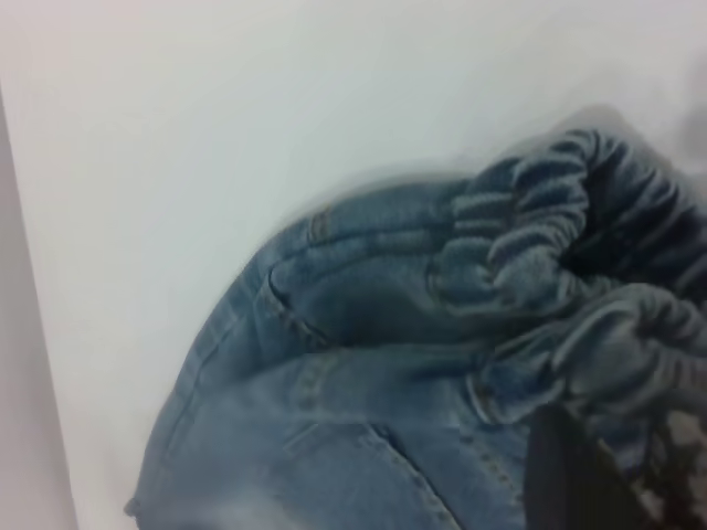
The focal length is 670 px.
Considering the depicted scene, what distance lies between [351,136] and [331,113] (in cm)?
1.0

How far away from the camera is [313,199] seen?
25.4 cm

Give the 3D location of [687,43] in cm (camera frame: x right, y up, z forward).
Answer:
(7.6, 5.1, 15.1)

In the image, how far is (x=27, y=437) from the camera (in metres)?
0.612

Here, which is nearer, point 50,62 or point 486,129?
point 486,129

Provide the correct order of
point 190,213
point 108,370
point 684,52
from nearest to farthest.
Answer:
point 684,52, point 190,213, point 108,370

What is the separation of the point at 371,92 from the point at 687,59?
0.092 metres

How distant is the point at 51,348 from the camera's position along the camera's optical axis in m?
0.540

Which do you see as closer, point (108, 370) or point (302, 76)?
point (302, 76)

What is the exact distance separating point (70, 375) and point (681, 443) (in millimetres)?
516

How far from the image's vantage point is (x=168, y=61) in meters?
0.270

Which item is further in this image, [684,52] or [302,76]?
[302,76]

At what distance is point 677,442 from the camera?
0.108 metres

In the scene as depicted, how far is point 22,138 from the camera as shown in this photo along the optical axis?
39.5 centimetres

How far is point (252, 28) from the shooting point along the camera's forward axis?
0.232m

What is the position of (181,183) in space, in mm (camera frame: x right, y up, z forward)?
(-75, 40, 306)

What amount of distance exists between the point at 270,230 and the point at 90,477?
1.567ft

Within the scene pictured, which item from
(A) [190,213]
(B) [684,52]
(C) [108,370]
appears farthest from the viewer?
(C) [108,370]

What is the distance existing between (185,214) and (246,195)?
5.1 centimetres

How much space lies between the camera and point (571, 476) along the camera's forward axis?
0.320ft

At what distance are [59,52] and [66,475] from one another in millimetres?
515

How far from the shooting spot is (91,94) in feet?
1.053

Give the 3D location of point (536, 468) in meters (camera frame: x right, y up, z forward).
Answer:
(0.032, -0.033, 0.114)
